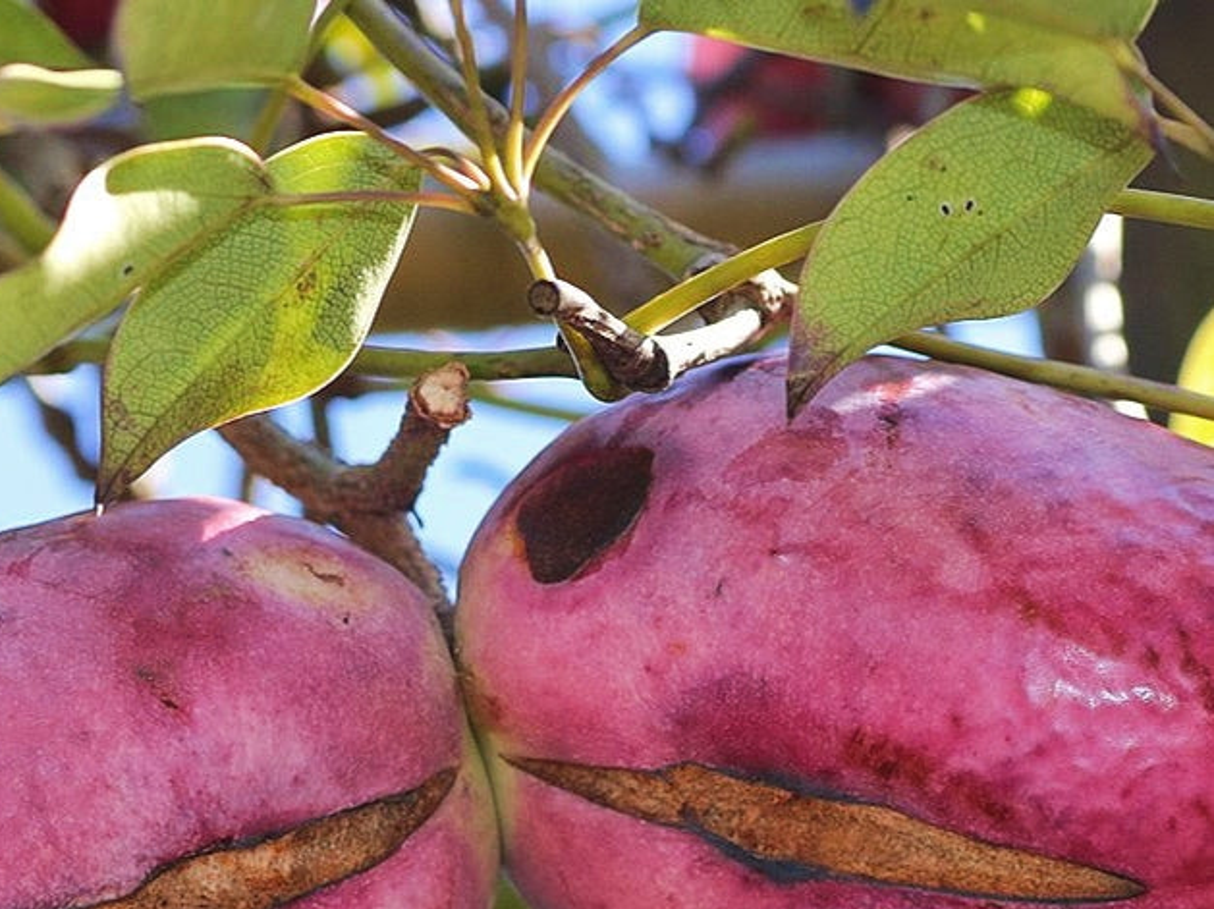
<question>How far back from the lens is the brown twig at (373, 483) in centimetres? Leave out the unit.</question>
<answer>27.9</answer>
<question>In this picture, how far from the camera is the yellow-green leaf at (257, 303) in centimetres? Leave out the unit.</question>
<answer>25.3</answer>
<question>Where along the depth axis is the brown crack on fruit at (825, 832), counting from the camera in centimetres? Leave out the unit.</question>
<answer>25.4</answer>
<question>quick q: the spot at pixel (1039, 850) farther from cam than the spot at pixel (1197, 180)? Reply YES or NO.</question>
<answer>NO</answer>
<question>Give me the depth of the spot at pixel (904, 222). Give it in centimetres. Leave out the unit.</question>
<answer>24.0</answer>
